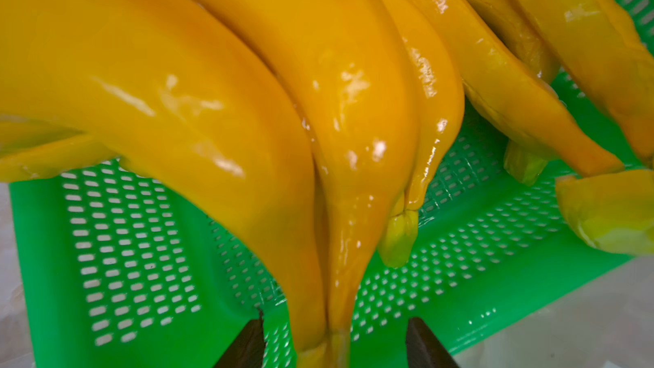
Question: What's the approach-axis offset to the banana basket near x=146, y=287 from the fingertips? (in cm) Format: JSON
Answer: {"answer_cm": 6.8}

Question: need to line the fingers up with the banana basket near x=146, y=287, which way, left or right? Format: JSON
Answer: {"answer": "left"}

